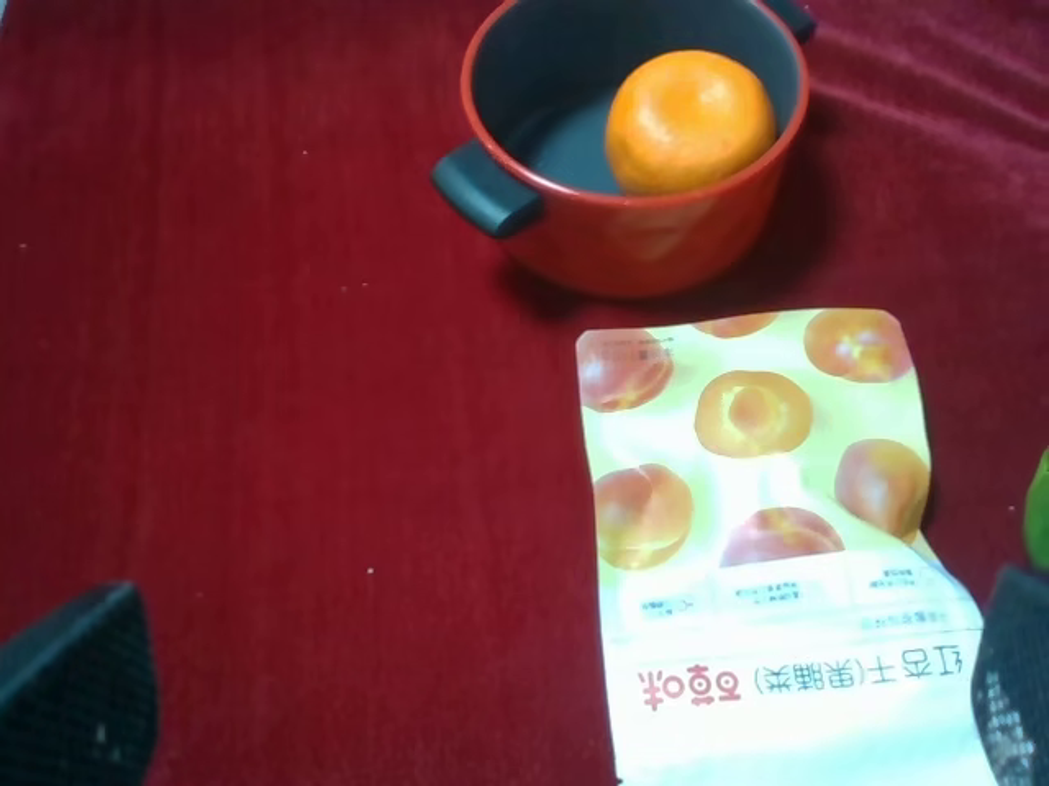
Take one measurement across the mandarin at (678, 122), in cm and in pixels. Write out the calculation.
Actual size ≈ 7.1 cm
Opposite edges: (605, 141), (768, 100)
Size in pixels = √((768 − 605)² + (141 − 100)²) = 168 px
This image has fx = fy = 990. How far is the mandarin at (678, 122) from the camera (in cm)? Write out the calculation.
Distance from the camera = focal length × actual size ÷ size in pixels = 990 × 7.1 ÷ 168 = 41.8 cm
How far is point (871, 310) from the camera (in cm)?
41.6
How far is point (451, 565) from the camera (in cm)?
38.2
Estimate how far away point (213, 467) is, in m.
0.408
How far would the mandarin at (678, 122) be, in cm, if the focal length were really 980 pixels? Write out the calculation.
Distance from the camera = focal length × actual size ÷ size in pixels = 980 × 7.1 ÷ 168 = 41.4 cm
